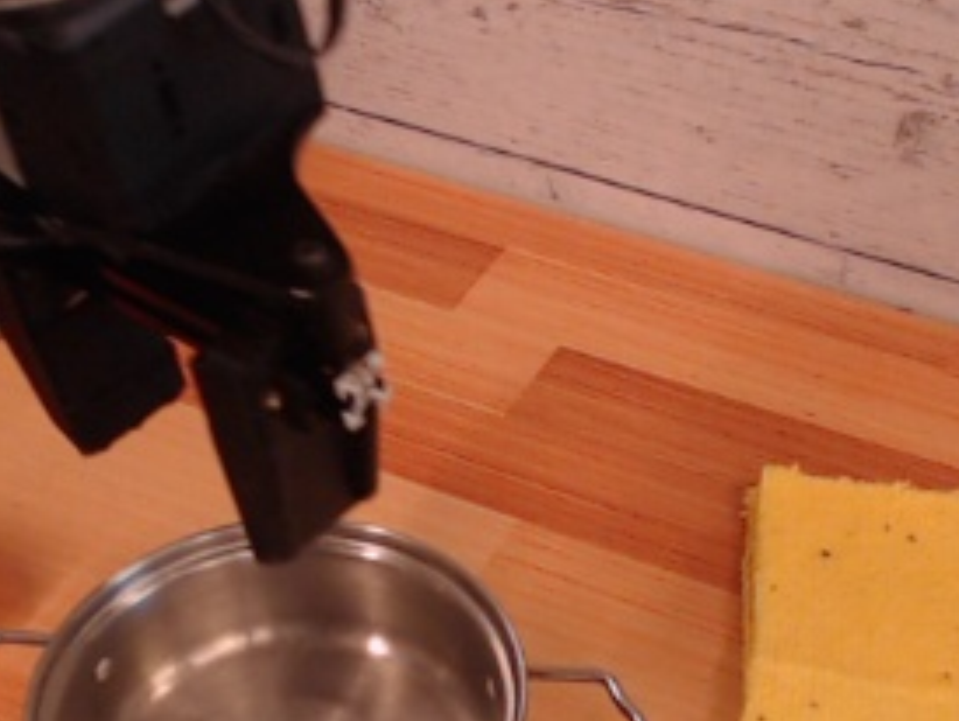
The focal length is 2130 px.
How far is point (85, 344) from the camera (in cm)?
39.4
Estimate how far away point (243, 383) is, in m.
0.33
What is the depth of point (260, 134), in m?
0.35
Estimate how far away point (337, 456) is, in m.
0.37
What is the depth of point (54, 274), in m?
0.38
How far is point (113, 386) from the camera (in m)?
0.40
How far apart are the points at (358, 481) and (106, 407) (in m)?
0.06
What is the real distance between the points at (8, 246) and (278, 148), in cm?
5.8
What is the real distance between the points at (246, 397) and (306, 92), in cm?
5.6
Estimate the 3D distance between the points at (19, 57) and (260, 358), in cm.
5.8
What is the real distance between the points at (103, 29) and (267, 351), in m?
0.05
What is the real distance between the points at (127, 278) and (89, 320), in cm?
3.4
